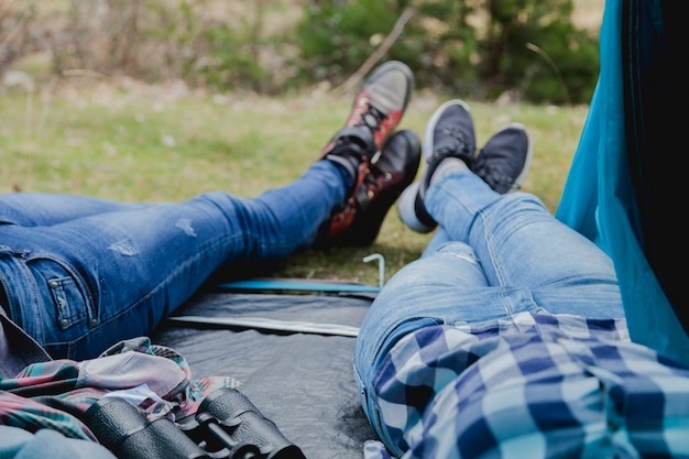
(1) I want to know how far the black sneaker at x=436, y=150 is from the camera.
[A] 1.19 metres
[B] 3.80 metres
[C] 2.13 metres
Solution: C
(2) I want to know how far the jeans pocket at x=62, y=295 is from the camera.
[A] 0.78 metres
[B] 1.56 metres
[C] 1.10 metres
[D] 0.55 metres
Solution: B
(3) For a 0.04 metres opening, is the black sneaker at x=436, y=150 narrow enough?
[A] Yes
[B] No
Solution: B
